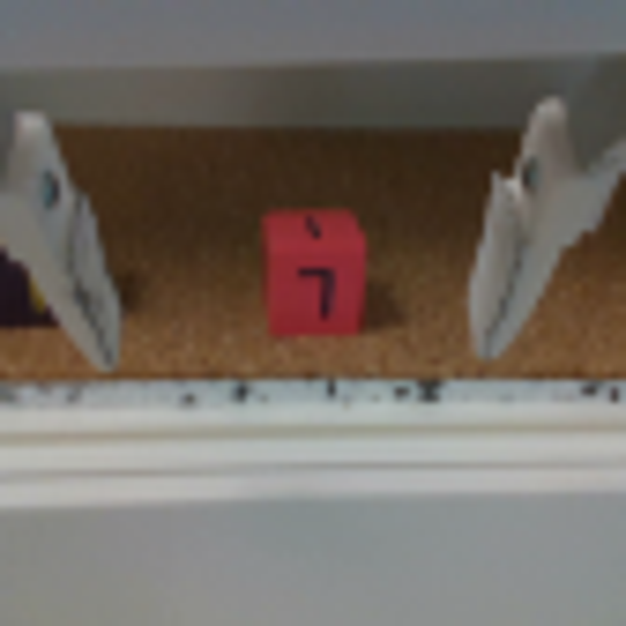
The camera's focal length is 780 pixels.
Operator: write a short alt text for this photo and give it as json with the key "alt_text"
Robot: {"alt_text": "a red cube with black markings between two pale gripper fingers on a brown speckled surface"}
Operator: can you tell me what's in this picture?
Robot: a red cube with a black mark on its front sits on a brown, cork-like surface between two pale gripper fingers, with part of a dark object at the left edge.
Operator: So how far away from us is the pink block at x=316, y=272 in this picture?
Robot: I'd estimate 281 mm.
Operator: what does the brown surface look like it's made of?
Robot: it looks like cork.
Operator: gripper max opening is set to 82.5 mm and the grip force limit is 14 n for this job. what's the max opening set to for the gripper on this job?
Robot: 82.5 mm
